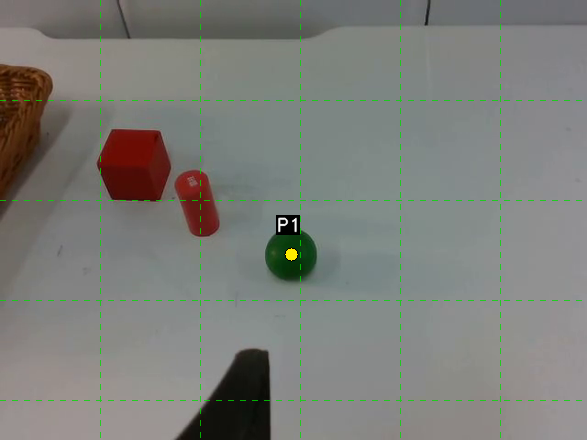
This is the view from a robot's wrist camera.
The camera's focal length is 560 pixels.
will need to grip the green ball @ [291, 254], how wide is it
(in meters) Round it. Roughly 0.04 m.
